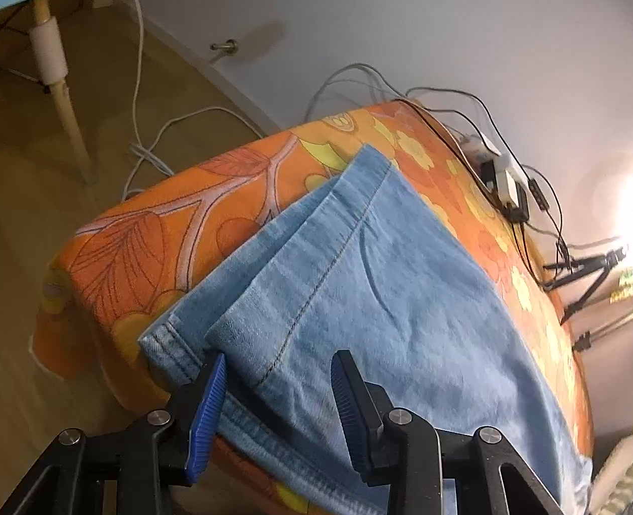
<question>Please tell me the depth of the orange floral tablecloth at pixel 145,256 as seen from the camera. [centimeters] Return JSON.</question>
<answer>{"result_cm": 12.9}</answer>
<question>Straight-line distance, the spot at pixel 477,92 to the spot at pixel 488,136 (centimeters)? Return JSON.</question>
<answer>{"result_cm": 8.8}</answer>
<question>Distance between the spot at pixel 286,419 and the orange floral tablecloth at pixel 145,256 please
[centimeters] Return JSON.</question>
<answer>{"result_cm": 9.8}</answer>
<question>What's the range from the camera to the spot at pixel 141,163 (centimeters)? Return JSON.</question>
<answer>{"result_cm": 52.3}</answer>
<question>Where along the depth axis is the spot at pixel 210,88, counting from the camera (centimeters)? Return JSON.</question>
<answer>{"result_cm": 73.6}</answer>
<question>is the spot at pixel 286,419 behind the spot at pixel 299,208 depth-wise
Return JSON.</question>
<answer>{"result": false}</answer>
